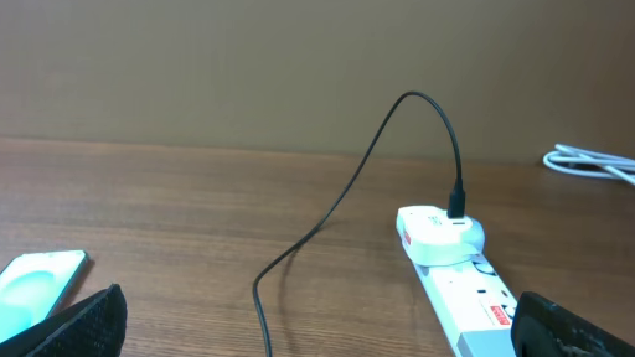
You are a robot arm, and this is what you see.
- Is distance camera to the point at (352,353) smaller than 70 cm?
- yes
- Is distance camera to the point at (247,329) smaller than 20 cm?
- no
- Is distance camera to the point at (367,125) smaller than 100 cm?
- yes
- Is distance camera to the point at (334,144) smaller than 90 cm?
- yes
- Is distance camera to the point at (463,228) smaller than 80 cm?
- yes
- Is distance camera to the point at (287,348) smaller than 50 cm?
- yes
